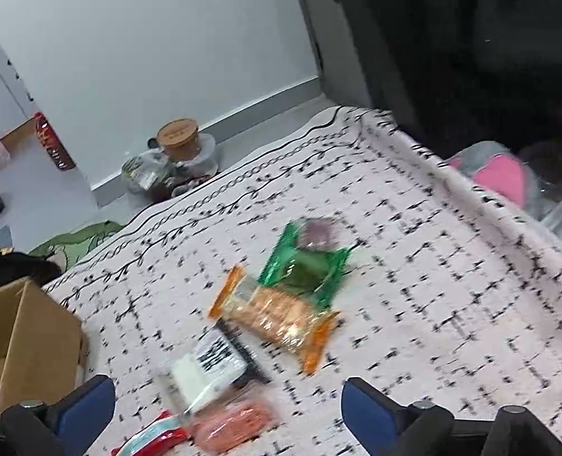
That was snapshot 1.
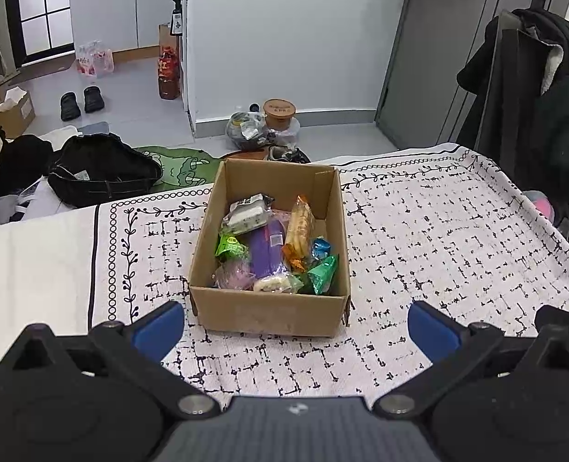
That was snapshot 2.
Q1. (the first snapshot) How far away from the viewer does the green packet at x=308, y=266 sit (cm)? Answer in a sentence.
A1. The camera is separated from the green packet at x=308, y=266 by 32.2 cm.

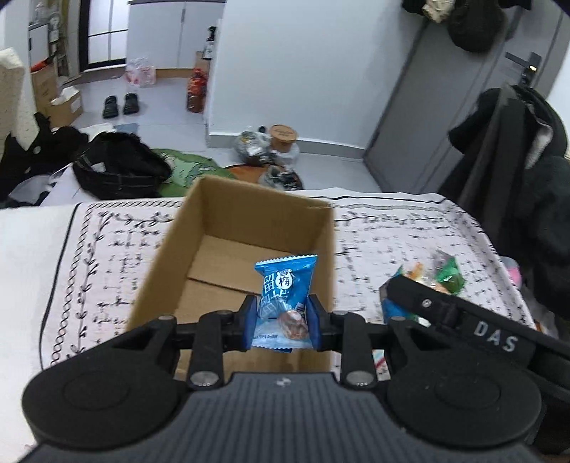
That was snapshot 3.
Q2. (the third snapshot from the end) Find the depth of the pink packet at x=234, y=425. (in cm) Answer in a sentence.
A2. The image puts the pink packet at x=234, y=425 at a depth of 26.8 cm.

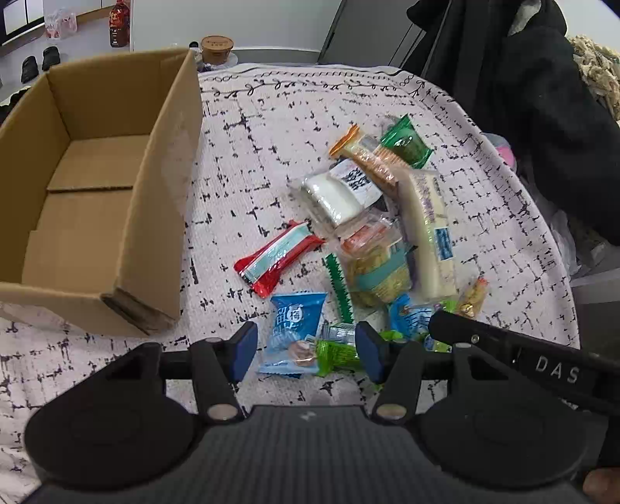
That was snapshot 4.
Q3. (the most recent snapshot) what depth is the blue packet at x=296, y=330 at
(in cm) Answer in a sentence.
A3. The blue packet at x=296, y=330 is at a depth of 17.4 cm.

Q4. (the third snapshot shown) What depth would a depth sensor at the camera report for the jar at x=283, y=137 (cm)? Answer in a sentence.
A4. In camera coordinates, the jar at x=283, y=137 has a depth of 118.4 cm.

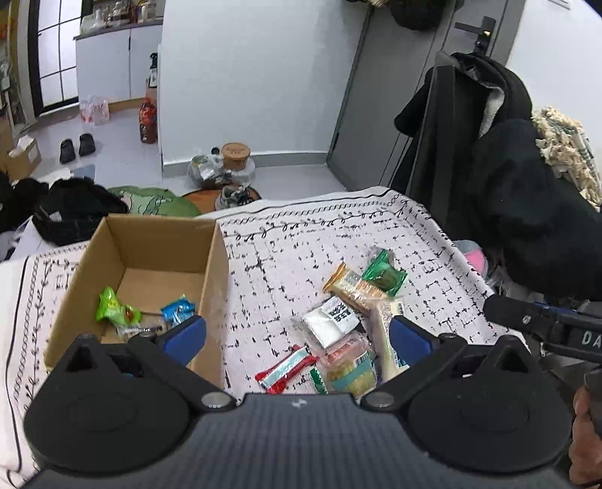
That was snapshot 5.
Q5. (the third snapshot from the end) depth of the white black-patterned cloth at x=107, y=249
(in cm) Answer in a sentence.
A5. The distance from the camera to the white black-patterned cloth at x=107, y=249 is 29.2 cm.

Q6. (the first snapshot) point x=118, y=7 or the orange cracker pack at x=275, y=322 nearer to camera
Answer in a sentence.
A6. From the camera's viewpoint, the closer of point x=118, y=7 and the orange cracker pack at x=275, y=322 is the orange cracker pack at x=275, y=322.

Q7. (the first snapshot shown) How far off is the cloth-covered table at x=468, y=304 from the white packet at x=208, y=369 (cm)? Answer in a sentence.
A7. The 3D distance between the white packet at x=208, y=369 and the cloth-covered table at x=468, y=304 comes to 20.2 cm.

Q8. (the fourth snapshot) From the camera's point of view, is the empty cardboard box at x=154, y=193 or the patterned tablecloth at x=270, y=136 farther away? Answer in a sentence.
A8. For the patterned tablecloth at x=270, y=136 versus the empty cardboard box at x=154, y=193, the deeper object is the patterned tablecloth.

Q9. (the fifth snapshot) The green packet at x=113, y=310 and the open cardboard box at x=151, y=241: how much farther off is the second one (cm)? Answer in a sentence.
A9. From the viewpoint, the open cardboard box at x=151, y=241 is farther than the green packet at x=113, y=310 by approximately 4.5 cm.

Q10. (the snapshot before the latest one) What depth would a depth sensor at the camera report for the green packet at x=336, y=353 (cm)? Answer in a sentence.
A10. Measured from the camera, the green packet at x=336, y=353 is 18.1 cm away.

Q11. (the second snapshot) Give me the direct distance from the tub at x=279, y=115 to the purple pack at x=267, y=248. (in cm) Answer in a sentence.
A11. The purple pack at x=267, y=248 lies at a distance from the tub at x=279, y=115 of about 106.1 cm.

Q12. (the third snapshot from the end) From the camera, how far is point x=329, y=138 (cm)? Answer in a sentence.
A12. In camera coordinates, point x=329, y=138 has a depth of 142.2 cm.

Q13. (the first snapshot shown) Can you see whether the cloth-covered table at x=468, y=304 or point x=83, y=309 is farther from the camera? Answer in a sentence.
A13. Between the cloth-covered table at x=468, y=304 and point x=83, y=309, the more distant from the lens is point x=83, y=309.

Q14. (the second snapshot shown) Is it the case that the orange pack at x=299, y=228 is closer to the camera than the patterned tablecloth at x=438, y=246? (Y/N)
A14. Y

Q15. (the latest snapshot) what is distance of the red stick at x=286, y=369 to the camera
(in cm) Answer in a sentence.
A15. The range from the camera to the red stick at x=286, y=369 is 28.8 cm.

